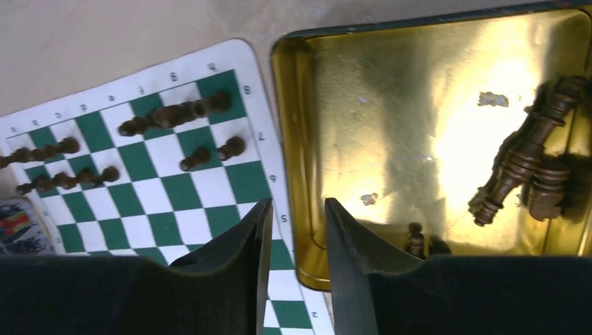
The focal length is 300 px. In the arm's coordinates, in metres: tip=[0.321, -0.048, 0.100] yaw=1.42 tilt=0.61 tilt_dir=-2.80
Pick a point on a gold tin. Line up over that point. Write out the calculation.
Gold tin: at (393, 137)
Spot straight below the gripper: (337, 152)
Error right in the image ≈ 0.039 m
Error up in the image ≈ 0.014 m
Image right, in the arm's axes = (cos(yaw), sin(yaw)) = (cos(1.42), sin(1.42)) = (0.150, 0.989)
Image up, in the arm's axes = (-sin(yaw), cos(yaw)) = (-0.989, 0.150)
Move = error right × image right + error up × image up = 0.039 × (0.150, 0.989) + 0.014 × (-0.989, 0.150) = (-0.008, 0.041) m
Target = tip + move = (0.321, -0.048) + (-0.008, 0.041) = (0.313, -0.007) m
Distance to move = √((-0.008)² + 0.041²) = 0.042 m
Lined up before moving (within 0.02 m)? 0.042 ≥ 0.02, so no
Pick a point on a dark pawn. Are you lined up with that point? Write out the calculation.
Dark pawn: at (233, 148)
Spot straight below the gripper: (337, 152)
Error right in the image ≈ -0.081 m
Error up in the image ≈ -0.001 m
Image right, in the arm's axes = (cos(yaw), sin(yaw)) = (cos(1.42), sin(1.42)) = (0.150, 0.989)
Image up, in the arm's axes = (-sin(yaw), cos(yaw)) = (-0.989, 0.150)
Move = error right × image right + error up × image up = -0.081 × (0.150, 0.989) + (-0.001) × (-0.989, 0.150) = (-0.011, -0.080) m
Target = tip + move = (0.321, -0.048) + (-0.011, -0.080) = (0.310, -0.128) m
Distance to move = √((-0.011)² + (-0.080)²) = 0.081 m
Lined up (within 0.02 m)? 0.081 ≥ 0.02, so no
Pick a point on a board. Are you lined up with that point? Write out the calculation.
Board: at (151, 216)
Spot straight below the gripper: (337, 152)
Error right in the image ≈ -0.191 m
Error up in the image ≈ -0.087 m
Image right, in the arm's axes = (cos(yaw), sin(yaw)) = (cos(1.42), sin(1.42)) = (0.150, 0.989)
Image up, in the arm's axes = (-sin(yaw), cos(yaw)) = (-0.989, 0.150)
Move = error right × image right + error up × image up = -0.191 × (0.150, 0.989) + (-0.087) × (-0.989, 0.150) = (0.057, -0.202) m
Target = tip + move = (0.321, -0.048) + (0.057, -0.202) = (0.378, -0.250) m
Distance to move = √(0.057² + (-0.202)²) = 0.210 m
Lined up (within 0.02 m)? 0.210 ≥ 0.02, so no
